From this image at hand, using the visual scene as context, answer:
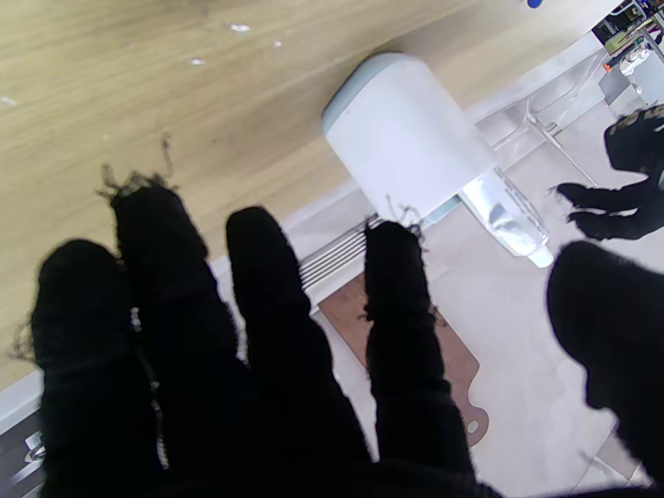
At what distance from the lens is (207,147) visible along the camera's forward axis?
24.0 cm

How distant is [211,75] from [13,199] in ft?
0.349

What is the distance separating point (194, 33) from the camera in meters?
0.157

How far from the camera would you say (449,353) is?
636 mm

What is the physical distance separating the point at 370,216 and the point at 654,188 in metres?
0.357

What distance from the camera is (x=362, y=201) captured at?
603 mm

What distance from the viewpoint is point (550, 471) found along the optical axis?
2.031ft

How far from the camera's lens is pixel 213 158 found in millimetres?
256

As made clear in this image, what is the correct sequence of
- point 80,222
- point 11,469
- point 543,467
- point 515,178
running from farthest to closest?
point 515,178, point 543,467, point 11,469, point 80,222

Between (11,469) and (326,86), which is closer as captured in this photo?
(326,86)

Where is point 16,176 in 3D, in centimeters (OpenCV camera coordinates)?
(-13.4, -3.1, 16.2)

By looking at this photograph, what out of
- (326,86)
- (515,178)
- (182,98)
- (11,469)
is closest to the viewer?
(182,98)

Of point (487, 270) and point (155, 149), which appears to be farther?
point (487, 270)

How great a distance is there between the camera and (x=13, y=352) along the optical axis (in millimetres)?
335

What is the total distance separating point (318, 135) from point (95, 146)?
0.193m

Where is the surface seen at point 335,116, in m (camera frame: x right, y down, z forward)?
(0.003, -0.102, 0.294)

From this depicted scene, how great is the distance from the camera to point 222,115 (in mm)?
218

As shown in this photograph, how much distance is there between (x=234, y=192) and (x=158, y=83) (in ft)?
0.540

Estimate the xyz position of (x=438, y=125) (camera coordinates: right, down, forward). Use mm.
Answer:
(76, -88, 269)

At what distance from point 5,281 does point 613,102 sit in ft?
3.986

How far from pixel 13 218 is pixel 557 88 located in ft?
3.360

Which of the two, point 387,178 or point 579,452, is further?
point 579,452

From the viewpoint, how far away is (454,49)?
1.187 feet
